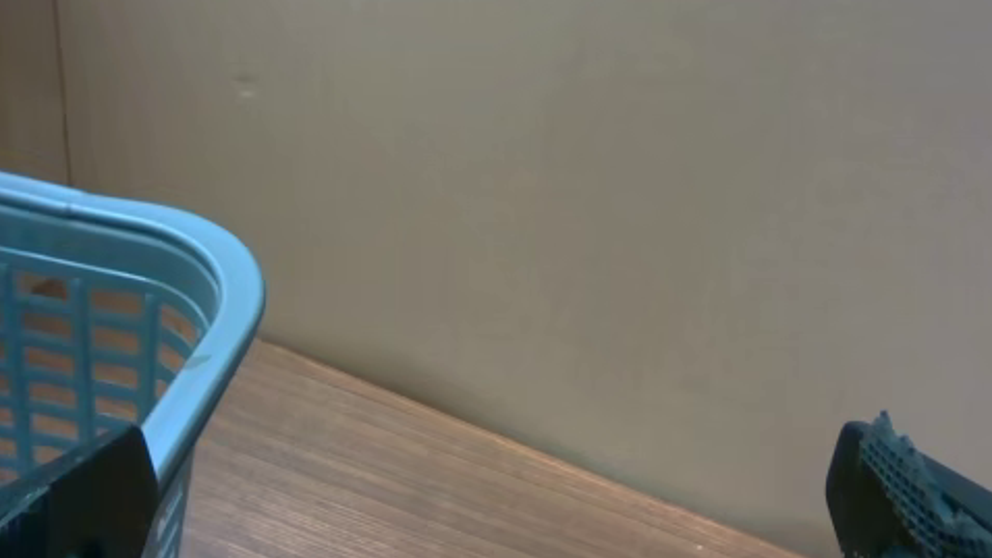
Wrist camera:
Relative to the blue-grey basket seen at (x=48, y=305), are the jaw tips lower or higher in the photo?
lower
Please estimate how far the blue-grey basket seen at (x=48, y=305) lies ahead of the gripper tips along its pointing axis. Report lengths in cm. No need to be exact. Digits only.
20
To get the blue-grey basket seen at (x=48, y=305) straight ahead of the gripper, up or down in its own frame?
down
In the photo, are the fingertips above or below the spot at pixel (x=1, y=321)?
below
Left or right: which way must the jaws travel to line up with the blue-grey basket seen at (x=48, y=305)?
left
